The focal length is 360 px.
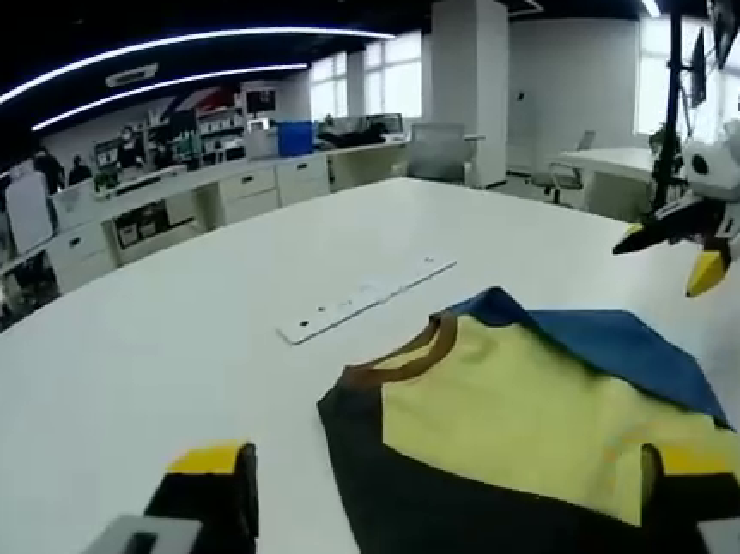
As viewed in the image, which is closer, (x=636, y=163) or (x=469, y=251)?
(x=469, y=251)

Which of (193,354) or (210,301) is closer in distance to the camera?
(193,354)

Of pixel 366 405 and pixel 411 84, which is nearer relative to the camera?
pixel 366 405

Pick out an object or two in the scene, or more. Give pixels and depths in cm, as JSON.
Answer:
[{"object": "folded garment", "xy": [515, 460], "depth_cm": 21.3}, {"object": "white strip", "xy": [366, 297], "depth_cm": 47.5}]

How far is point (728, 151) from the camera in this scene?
0.633 feet

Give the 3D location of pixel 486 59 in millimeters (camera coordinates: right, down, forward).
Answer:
(1271, -2691, 3662)

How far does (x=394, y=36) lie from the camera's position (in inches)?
203.47

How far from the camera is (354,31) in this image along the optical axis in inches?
189.95

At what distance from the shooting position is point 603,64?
11.111 feet

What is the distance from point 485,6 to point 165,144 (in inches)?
190.80

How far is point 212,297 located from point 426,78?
215.41 inches

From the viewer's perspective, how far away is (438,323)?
38.3 centimetres

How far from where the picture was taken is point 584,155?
2.041 meters

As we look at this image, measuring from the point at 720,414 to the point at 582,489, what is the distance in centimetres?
14.4

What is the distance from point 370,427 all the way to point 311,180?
232.2cm

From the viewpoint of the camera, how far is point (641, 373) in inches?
9.32

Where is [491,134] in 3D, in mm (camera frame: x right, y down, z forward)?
(1449, -1810, 4090)

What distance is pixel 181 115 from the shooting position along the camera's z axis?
4.751 metres
